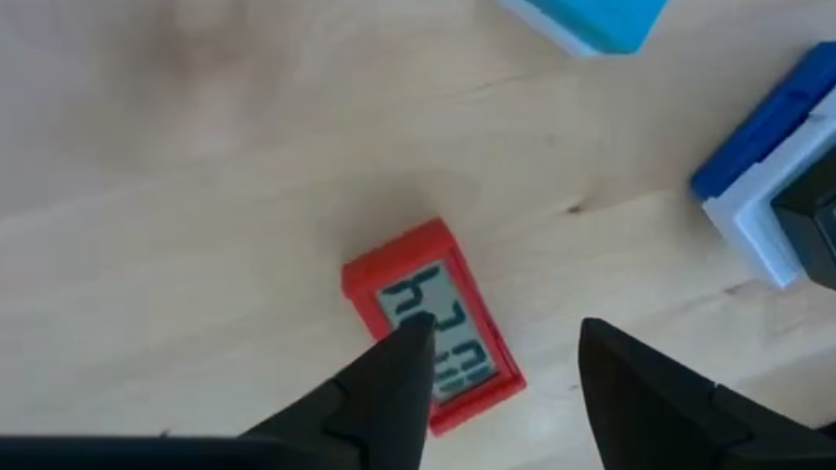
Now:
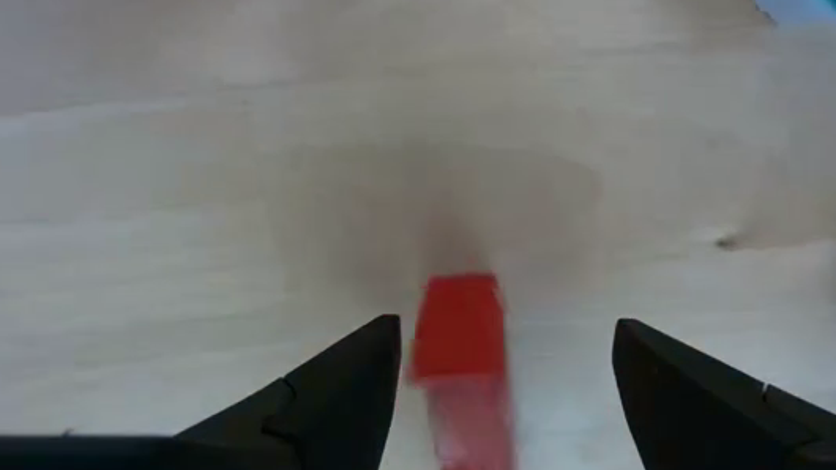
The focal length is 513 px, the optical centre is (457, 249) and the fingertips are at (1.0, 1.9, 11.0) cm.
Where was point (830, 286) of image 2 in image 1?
[660, 227]
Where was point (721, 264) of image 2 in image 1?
[577, 224]
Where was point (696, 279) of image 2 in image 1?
[562, 238]
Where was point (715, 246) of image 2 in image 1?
[568, 213]
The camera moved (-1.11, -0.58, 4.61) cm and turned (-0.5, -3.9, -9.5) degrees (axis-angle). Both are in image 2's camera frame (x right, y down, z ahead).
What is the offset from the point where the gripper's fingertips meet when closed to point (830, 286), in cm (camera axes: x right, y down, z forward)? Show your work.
In image 1: (660, 227)
Lens distortion: small
Without the rotation = (660, 227) rotated by (0.5, 3.9, 9.5) degrees = (703, 260)
Disparity in x = 703 - 830 = -127 px
Pixels from centre = 703 - 457 = 246 px
Depth = (focal length * move right - pixels from centre * move ahead) / disparity = (513 * (-1.11) - 246 * 4.61) / (-127) = (-569.43 - 1134.06) / (-127) = -1703.49 / (-127) = 13.4 cm
Right of the camera ~ 9.9 cm
Down from the camera ~ 1.0 cm
Offset = (right, down, depth) - fingertips = (9.9, 1.0, 13.4) - (1.0, 1.9, 11.0) = (8.9, -0.9, 2.4) cm
Between the fingers? no
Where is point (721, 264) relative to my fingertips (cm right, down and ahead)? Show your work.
In image 1: (577, 224)
Lens distortion: small
Without the rotation = (577, 224) rotated by (0.5, 3.9, 9.5) degrees = (617, 242)
Disparity in x = 617 - 721 = -104 px
Pixels from centre = 617 - 457 = 160 px
Depth = (focal length * move right - pixels from centre * move ahead) / disparity = (513 * (-1.11) - 160 * 4.61) / (-104) = (-569.43 - 737.6) / (-104) = -1307.03 / (-104) = 12.6 cm
Right of the camera = (x - centre x) * depth / focal length = (721 - 457) * 12.6 / 513 = 6.5 cm
Down from the camera = (y - centre y) * depth / focal length = (264 - 249) * 12.6 / 513 = 0.4 cm
Offset = (right, down, depth) - fingertips = (6.5, 0.4, 12.6) - (1.0, 1.9, 11.0) = (5.5, -1.5, 1.6) cm
Between the fingers? no
